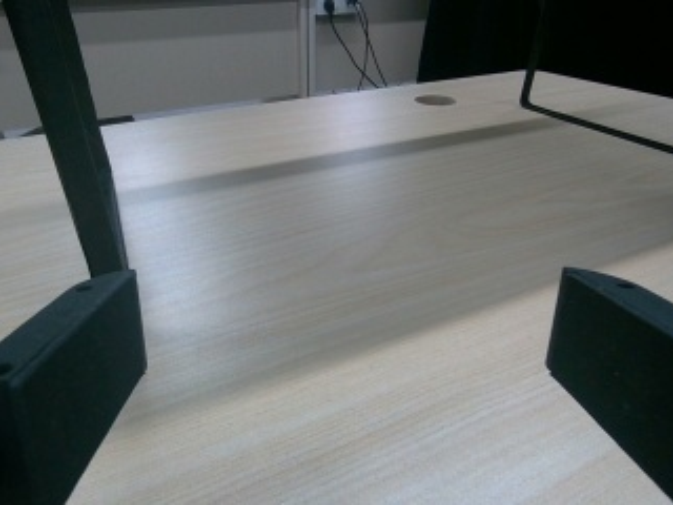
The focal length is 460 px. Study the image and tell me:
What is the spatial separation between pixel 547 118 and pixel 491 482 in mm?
505

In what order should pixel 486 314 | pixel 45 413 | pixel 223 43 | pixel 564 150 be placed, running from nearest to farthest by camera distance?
pixel 45 413, pixel 486 314, pixel 564 150, pixel 223 43

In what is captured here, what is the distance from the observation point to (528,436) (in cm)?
19.2

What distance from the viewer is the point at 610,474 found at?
180mm

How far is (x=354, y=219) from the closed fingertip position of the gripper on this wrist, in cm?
23.1

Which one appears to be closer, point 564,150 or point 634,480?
point 634,480

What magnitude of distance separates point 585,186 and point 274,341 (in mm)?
316

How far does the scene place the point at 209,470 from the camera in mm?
173

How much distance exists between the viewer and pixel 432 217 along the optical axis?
34.9cm

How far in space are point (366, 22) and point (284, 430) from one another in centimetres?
180.9

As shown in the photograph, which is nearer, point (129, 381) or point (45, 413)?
point (45, 413)

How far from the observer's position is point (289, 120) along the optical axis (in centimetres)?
54.1

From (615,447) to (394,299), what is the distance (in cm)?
12.1

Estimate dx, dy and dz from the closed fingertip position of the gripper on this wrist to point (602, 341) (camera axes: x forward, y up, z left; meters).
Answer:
(-0.030, -0.009, -0.044)

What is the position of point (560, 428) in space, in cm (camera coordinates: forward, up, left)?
(19.6, -7.4, -9.3)

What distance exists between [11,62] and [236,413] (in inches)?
61.68

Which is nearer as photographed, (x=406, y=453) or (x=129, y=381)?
(x=129, y=381)

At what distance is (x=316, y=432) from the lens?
189 mm

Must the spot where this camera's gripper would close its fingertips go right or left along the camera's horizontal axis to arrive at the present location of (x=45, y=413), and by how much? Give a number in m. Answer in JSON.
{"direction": "left", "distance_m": 0.044}

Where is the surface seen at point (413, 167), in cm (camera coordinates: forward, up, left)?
(42.8, 7.9, -7.0)

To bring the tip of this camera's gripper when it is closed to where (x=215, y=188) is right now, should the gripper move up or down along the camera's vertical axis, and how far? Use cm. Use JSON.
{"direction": "up", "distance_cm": 6.1}

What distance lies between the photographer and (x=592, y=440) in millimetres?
192

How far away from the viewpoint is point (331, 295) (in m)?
0.266

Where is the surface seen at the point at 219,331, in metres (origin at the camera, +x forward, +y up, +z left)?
(0.238, -0.042, 0.062)

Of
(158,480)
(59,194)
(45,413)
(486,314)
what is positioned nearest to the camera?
(45,413)

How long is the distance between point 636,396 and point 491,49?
1627 mm

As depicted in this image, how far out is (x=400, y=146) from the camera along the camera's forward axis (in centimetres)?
47.3
